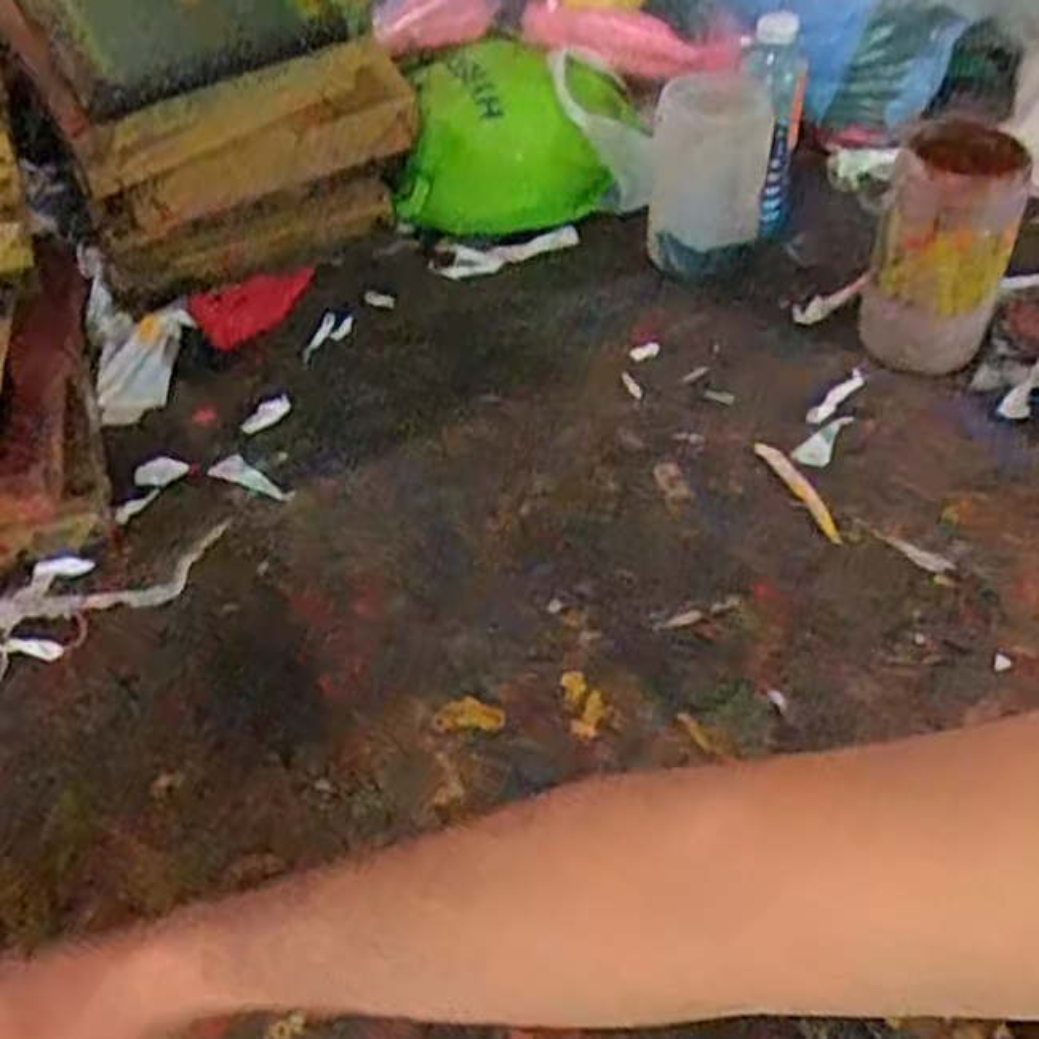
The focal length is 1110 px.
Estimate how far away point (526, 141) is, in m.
0.910
